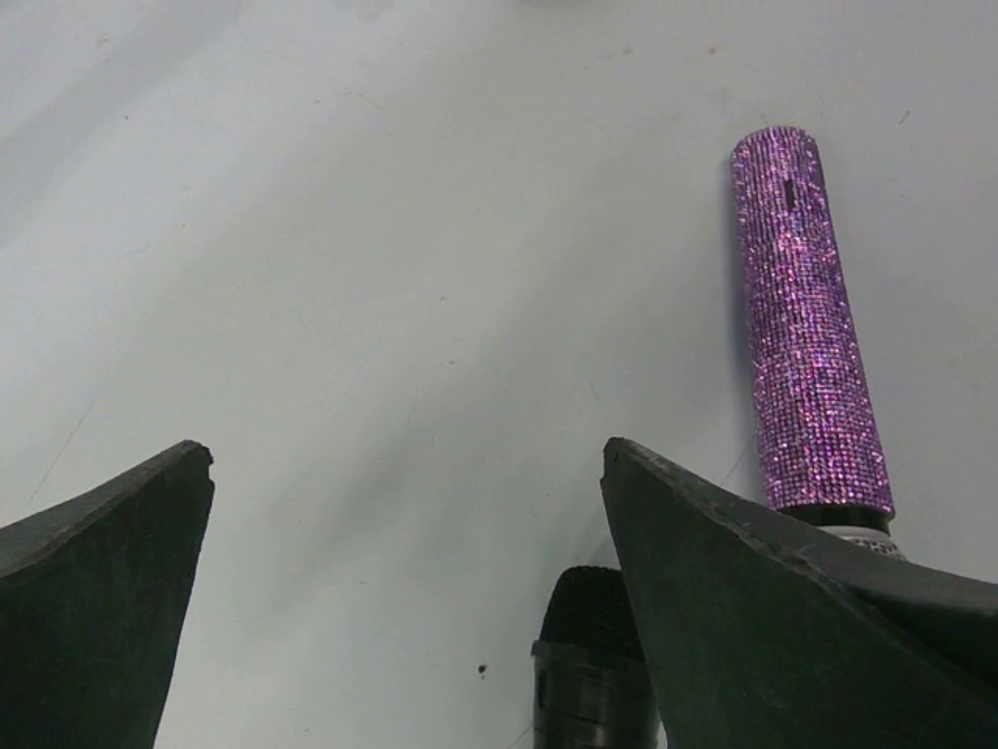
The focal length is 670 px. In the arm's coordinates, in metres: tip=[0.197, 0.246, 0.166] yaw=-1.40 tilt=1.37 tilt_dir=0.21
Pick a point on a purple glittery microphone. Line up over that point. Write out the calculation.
Purple glittery microphone: pixel (822, 459)
Going straight down, the gripper lands at: (476, 582)
Error right in the image ≈ 0.130 m
Error up in the image ≈ 0.031 m
Image right, in the arm's axes = (cos(yaw), sin(yaw)) = (cos(-1.40), sin(-1.40)) = (0.170, -0.985)
Image up, in the arm's axes = (-sin(yaw), cos(yaw)) = (0.985, 0.170)
Move = error right × image right + error up × image up = 0.130 × (0.170, -0.985) + 0.031 × (0.985, 0.170) = (0.053, -0.123) m
New position = tip + move = (0.197, 0.246) + (0.053, -0.123) = (0.250, 0.123) m
Length of the move = √(0.053² + (-0.123)²) = 0.134 m
Lined up before moving (within 0.02 m)? 0.134 ≥ 0.02, so no
